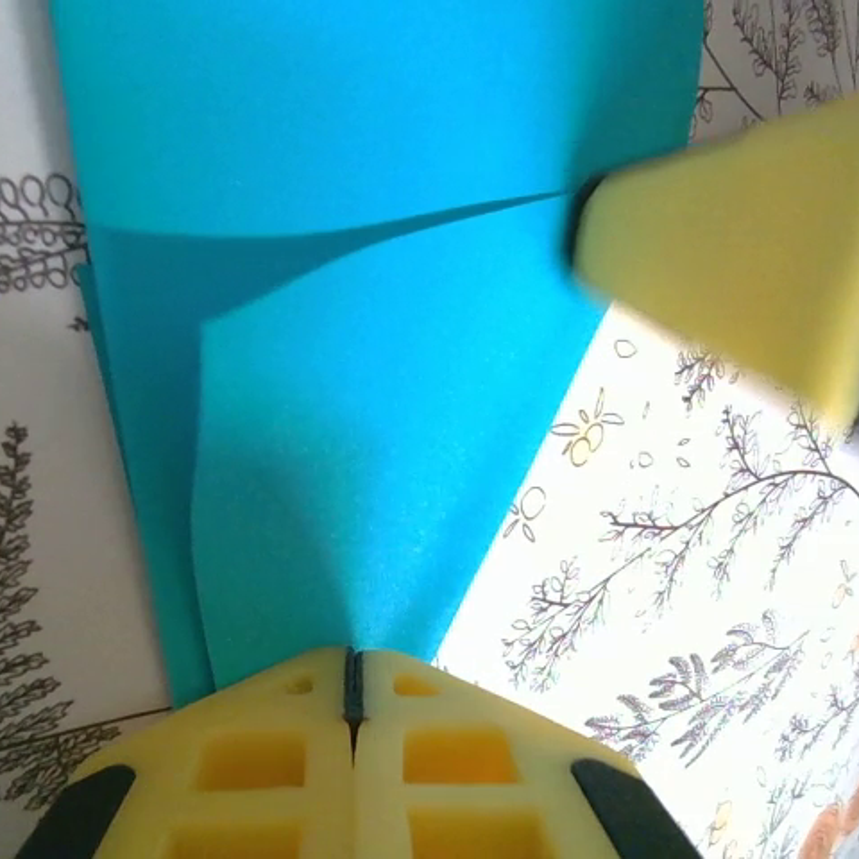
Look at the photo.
Determine whether the gripper is lined up with the blue paper at (337, 380) to a tolerance of 3 cm.
nope
At what distance from the camera does the blue paper at (337, 380) appear? A rough figure will do.
approximately 8 cm
